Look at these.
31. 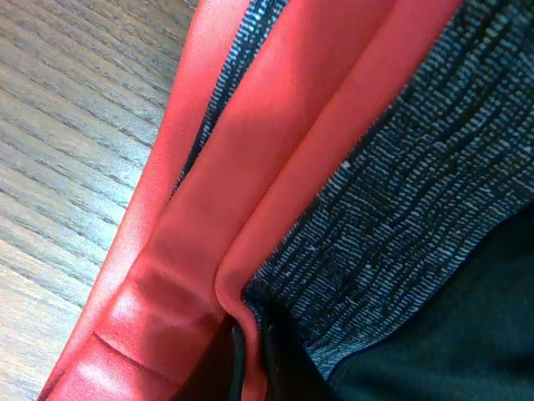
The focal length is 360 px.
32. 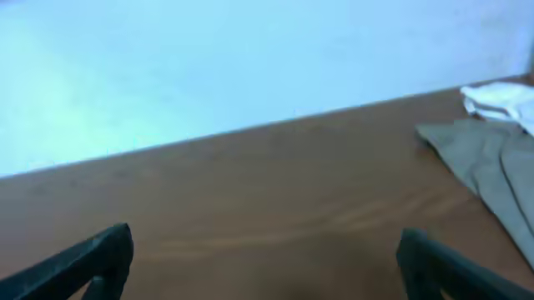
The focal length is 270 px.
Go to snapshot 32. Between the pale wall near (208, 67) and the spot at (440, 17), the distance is 46.3 centimeters.
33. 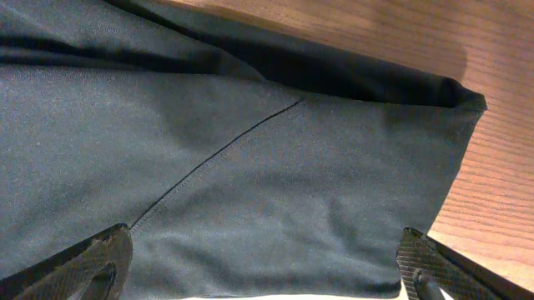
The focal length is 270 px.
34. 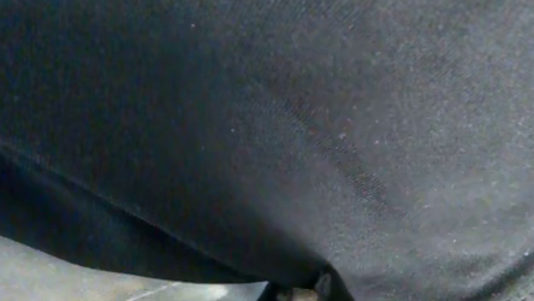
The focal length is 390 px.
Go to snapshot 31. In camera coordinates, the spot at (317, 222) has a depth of 8.3 centimeters.
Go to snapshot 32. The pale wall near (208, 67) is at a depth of 55.4 centimeters.
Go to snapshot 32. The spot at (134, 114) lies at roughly 60.1 centimeters from the camera.
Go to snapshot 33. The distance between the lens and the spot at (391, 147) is 16.2 centimeters.
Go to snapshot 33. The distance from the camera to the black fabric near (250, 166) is 16.2 centimeters.
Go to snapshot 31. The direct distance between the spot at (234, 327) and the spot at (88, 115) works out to 6.1 centimeters.
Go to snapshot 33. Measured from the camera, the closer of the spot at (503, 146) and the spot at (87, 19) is the spot at (87, 19).
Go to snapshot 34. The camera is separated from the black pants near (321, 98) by 6.7 centimeters.
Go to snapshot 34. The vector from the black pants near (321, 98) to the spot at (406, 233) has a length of 3.5 centimeters.
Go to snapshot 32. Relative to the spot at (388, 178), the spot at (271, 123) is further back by 24.1 centimeters.
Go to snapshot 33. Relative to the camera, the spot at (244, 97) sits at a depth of 14.7 centimeters.
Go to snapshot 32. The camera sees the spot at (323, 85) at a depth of 58.0 centimeters.
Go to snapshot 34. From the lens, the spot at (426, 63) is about 6.3 centimeters away.
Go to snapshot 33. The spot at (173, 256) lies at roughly 18.2 centimeters from the camera.
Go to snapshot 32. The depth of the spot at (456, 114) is 49.0 centimeters.
